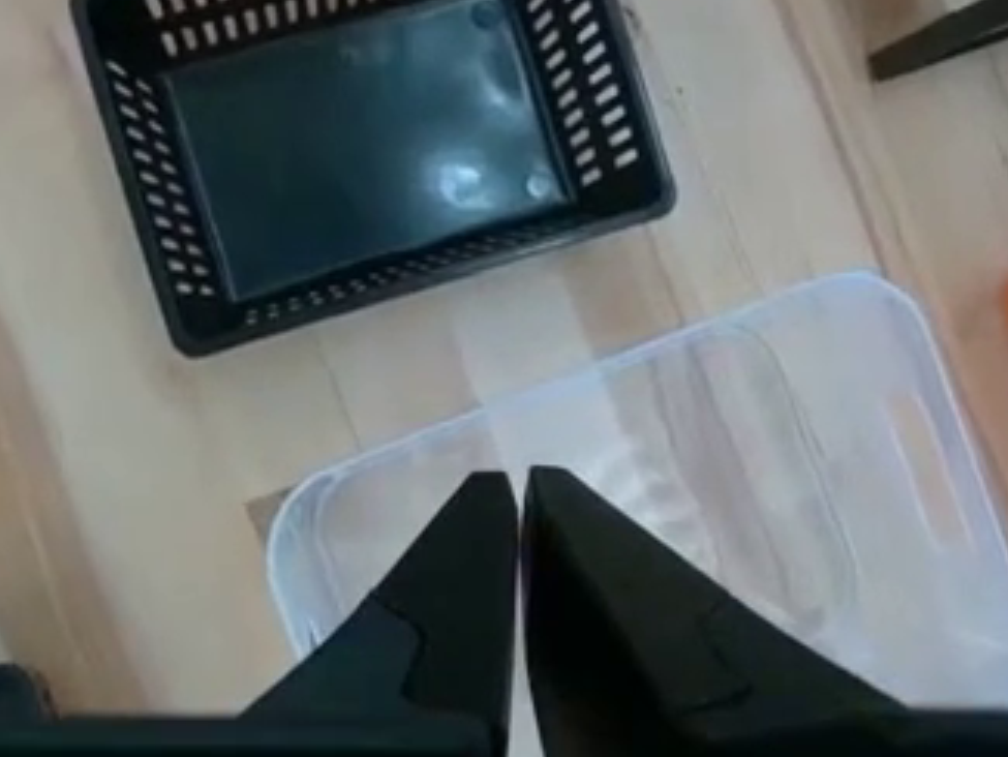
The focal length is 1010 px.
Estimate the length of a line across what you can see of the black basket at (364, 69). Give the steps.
Real span ≈ 15.6 cm
Edge pixels: (122, 175), (621, 24)
Span in the image = √((621 − 122)² + (175 − 24)²) = 521 px
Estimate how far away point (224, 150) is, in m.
0.34
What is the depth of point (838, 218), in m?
0.37
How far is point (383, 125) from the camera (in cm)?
35.1
